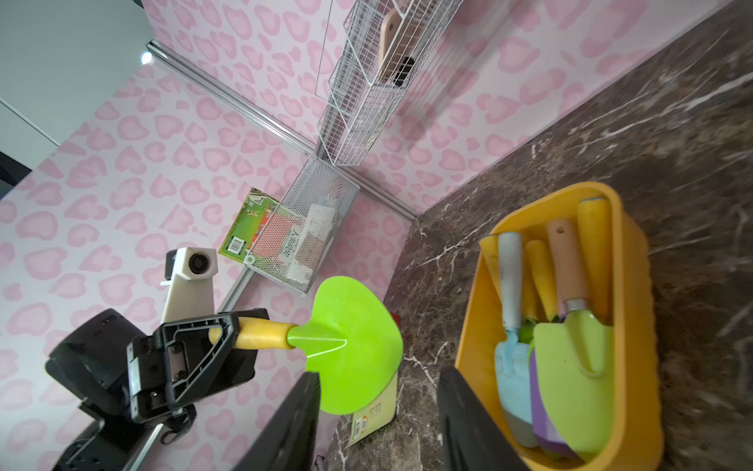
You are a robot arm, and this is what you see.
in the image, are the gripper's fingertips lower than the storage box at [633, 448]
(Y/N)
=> N
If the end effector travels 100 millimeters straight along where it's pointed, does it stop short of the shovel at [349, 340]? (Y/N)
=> N
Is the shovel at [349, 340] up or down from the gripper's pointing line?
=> Down
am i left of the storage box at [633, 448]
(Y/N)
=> Y
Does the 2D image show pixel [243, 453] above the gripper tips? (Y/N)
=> N
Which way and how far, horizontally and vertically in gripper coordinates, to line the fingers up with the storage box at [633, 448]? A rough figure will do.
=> 16 centimeters right and 10 centimeters down
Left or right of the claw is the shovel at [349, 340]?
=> Left
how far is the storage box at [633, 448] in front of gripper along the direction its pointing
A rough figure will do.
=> About 3 centimeters
